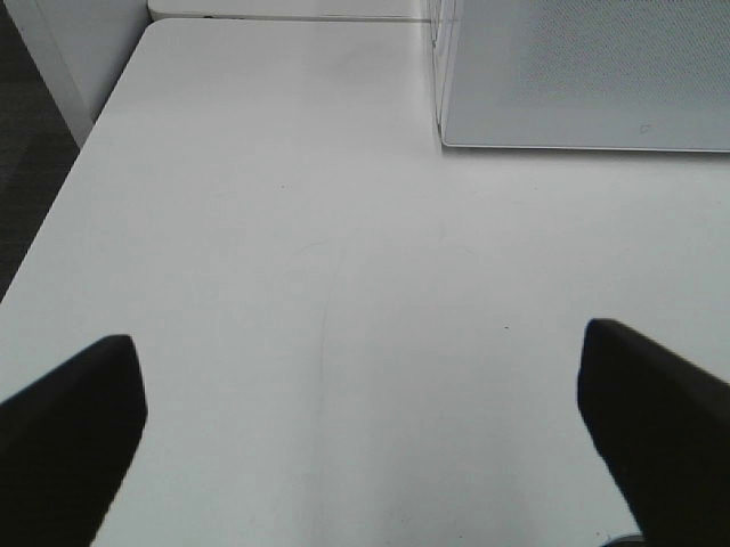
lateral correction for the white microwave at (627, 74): Right.
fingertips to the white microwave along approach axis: 37.8 cm.
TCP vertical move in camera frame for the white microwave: Up.
